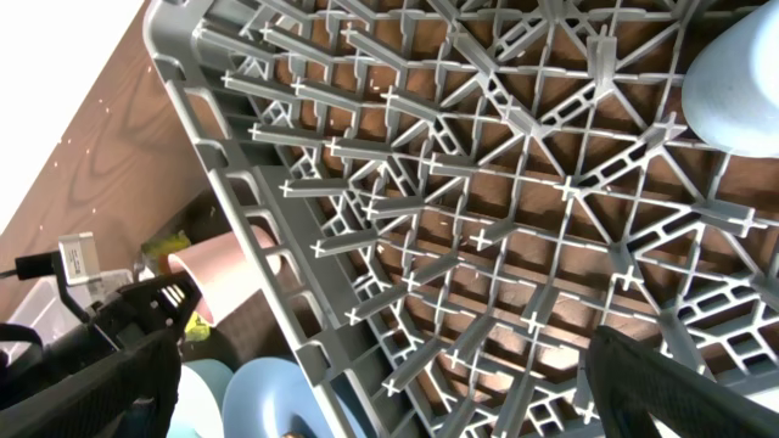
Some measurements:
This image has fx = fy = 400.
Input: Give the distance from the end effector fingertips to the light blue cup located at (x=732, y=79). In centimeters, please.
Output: 19.2 cm
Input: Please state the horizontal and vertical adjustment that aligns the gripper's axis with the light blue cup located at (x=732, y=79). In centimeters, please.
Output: right: 14.9 cm and up: 5.5 cm
